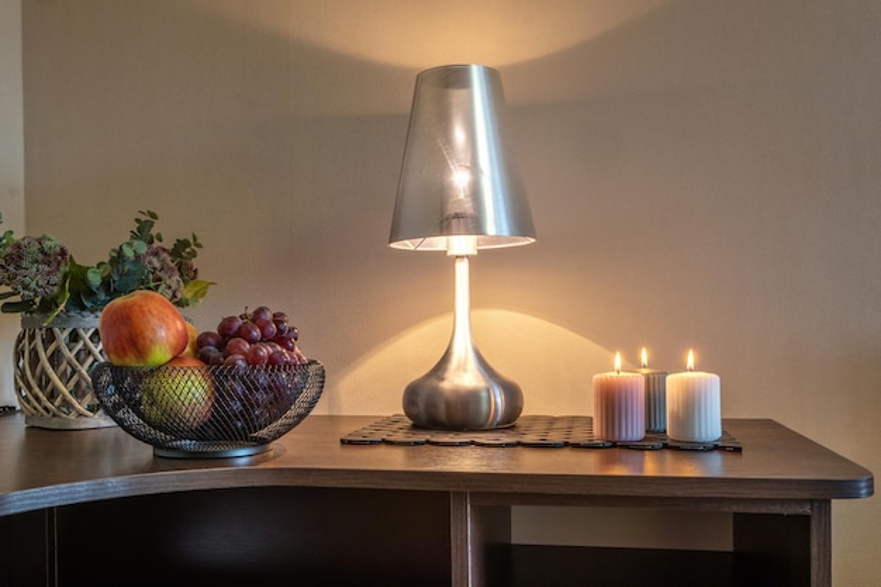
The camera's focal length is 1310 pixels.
How long does the table lamp measure from end to end?
Answer: 0.39 m
Quick one: is the apple at pixel x=142, y=330 under 0.1 m wide?
Answer: Yep
Width across the table lamp, please.
Answer: 0.15 m
What is the direct line distance between the table lamp at pixel x=459, y=223 and the bunch of grapes at pixel x=252, y=384?
Answer: 0.30 m
What's the bunch of grapes at pixel x=252, y=384's width?
Answer: 0.10 m
